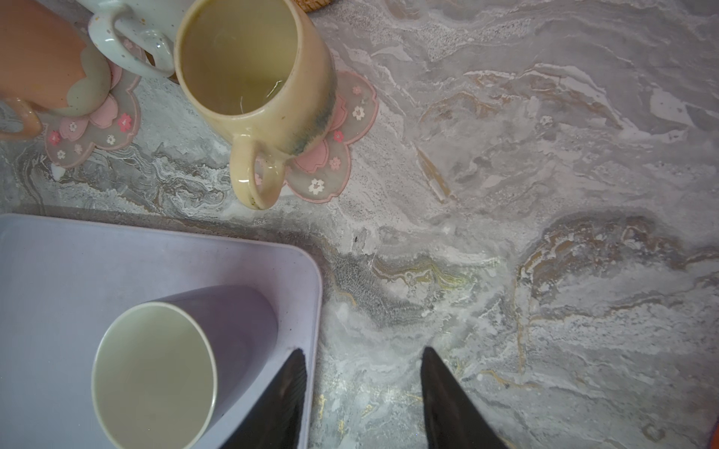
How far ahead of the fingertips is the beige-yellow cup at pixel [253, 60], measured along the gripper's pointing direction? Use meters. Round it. 0.17
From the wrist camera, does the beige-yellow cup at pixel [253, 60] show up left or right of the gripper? left
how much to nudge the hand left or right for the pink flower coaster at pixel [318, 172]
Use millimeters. left: 37
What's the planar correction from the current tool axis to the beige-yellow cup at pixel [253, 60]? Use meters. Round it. left: 0.08 / up: 0.10
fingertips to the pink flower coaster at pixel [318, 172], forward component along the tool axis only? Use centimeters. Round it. 17
